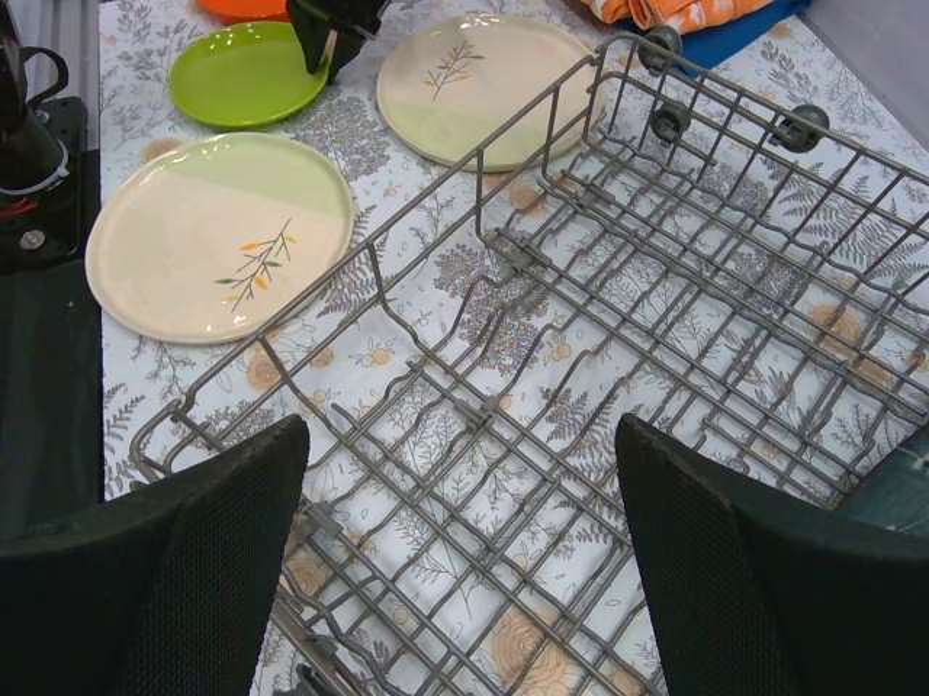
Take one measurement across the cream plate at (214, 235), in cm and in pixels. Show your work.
Actual span ≈ 20.9 cm
Edges: (116, 317), (315, 151)
Apparent span = sqrt((315 - 116)^2 + (317 - 151)^2) = 259 px
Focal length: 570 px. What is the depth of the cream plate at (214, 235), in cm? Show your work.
Distance = focal length * actual span / apparent span = 570 * 20.9 / 259 = 46.0 cm
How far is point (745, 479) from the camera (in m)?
0.099
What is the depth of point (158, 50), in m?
0.578
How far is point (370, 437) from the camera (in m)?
0.368
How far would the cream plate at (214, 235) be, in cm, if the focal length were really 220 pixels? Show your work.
Distance = focal length * actual span / apparent span = 220 * 20.9 / 259 = 17.8 cm
